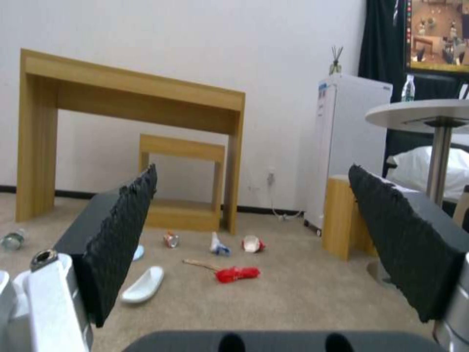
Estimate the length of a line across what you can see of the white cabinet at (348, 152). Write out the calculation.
Physical size ≈ 54.3 cm
Endpoints: (316, 149), (382, 157)
Apparent size = √((382 - 316)² + (157 - 149)²) = 66 px
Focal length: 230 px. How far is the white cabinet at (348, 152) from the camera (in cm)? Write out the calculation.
Depth = focal length · physical size / apparent size = 230 · 54.3 / 66 = 189.2 cm
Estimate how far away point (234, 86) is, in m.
2.291
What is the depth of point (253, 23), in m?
2.292
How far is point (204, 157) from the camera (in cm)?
166.3
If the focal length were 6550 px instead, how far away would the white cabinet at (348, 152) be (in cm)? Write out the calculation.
Depth = focal length · physical size / apparent size = 6550 · 54.3 / 66 = 5388.9 cm
